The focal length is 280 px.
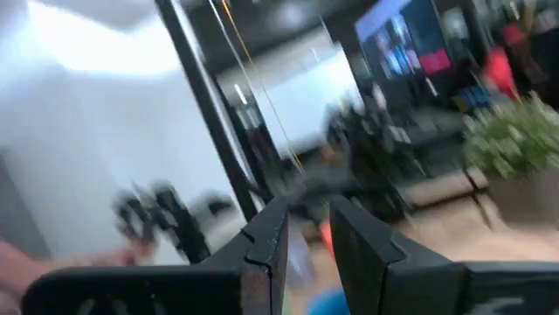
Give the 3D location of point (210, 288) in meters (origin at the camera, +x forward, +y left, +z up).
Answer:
(0.035, 0.009, -0.016)

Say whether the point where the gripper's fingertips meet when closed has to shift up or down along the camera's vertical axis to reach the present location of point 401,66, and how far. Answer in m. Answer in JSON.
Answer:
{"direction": "up", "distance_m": 0.681}

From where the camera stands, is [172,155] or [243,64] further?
[243,64]

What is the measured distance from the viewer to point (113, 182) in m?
2.048

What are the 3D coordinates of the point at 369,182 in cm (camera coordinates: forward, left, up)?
(72.9, -21.9, -6.0)

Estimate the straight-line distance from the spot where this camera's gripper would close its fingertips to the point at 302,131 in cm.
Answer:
245.7

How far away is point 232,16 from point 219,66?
0.434 meters

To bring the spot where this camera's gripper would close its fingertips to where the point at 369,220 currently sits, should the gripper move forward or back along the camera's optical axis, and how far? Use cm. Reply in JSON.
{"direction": "back", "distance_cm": 2.7}

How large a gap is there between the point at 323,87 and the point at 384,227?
2.519 metres

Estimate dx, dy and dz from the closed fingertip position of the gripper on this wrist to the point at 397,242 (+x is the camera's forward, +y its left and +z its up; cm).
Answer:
(-4.1, -1.7, -0.2)

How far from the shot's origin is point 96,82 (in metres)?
1.941

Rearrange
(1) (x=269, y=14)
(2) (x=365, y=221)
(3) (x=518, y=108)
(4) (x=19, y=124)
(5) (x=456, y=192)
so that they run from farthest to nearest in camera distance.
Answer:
(1) (x=269, y=14)
(4) (x=19, y=124)
(5) (x=456, y=192)
(3) (x=518, y=108)
(2) (x=365, y=221)

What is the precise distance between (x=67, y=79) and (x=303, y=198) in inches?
74.00

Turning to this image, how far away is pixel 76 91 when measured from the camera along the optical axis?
75.10 inches

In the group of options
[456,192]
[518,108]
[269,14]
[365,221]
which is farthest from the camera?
[269,14]

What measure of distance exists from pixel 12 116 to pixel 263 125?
5.671 feet

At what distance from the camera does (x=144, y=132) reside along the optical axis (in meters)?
2.083

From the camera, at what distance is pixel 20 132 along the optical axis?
1.849 m

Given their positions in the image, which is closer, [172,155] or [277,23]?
[172,155]

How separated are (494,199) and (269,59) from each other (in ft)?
7.141

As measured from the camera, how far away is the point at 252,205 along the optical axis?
837 millimetres

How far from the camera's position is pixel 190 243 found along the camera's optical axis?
0.892 metres

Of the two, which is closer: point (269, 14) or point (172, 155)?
point (172, 155)

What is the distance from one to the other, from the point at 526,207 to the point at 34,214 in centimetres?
259.6

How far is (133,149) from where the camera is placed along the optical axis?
6.793 feet

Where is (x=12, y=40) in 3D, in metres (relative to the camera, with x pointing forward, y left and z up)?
(1.772, 1.706, 0.743)

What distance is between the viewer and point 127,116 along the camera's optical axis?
2035 millimetres
